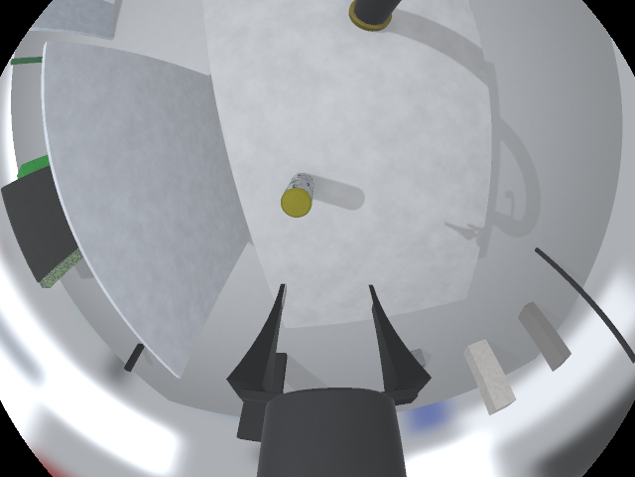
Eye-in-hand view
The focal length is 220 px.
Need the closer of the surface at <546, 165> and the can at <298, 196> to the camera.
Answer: can at <298, 196>
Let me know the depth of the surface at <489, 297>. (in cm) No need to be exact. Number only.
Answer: 168
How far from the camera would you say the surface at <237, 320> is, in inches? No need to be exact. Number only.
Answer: 71
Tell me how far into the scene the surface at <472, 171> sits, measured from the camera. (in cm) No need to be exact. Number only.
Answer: 45
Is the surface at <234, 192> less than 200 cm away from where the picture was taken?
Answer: Yep.
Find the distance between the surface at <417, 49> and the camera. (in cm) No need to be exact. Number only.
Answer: 32
